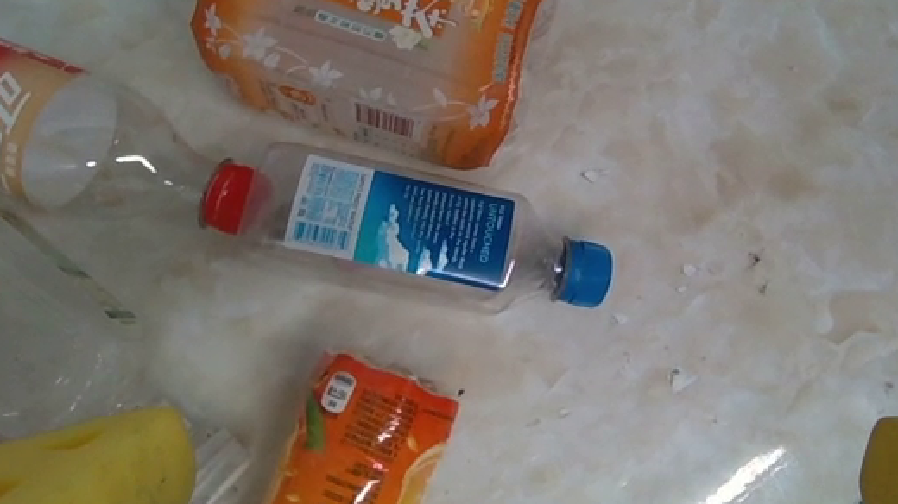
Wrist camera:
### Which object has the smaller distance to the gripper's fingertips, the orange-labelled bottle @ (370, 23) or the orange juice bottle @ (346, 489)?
The orange juice bottle

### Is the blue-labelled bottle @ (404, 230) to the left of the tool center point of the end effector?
Yes

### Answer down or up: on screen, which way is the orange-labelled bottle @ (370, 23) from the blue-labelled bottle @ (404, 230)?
Up

